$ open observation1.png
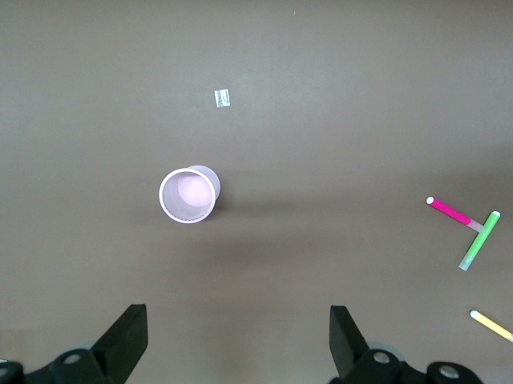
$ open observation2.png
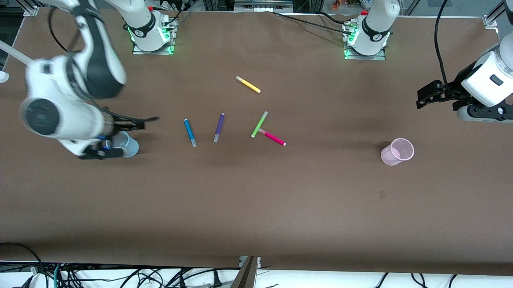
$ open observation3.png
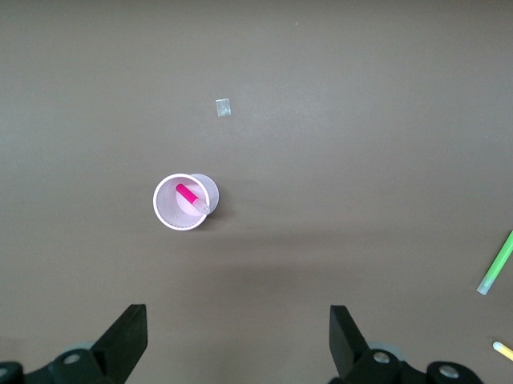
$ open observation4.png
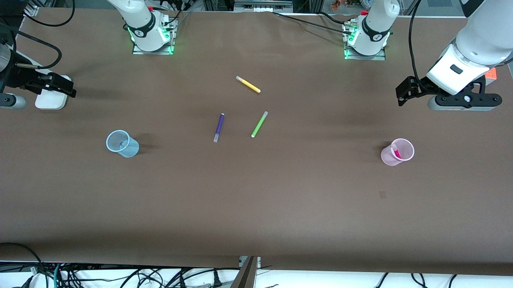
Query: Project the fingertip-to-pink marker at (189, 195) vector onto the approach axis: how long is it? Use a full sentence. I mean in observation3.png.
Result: Measured along the approach axis, the fingertips are short of the pink marker at (189, 195) by 36.1 cm.
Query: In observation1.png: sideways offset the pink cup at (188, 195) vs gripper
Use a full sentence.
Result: Relative to the jaws, the side-to-side position of the pink cup at (188, 195) is 12.3 cm left.
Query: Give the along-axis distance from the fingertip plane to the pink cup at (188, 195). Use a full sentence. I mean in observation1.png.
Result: Looking down the gripper's axis, the fingertips are behind the pink cup at (188, 195) by 42.6 cm.
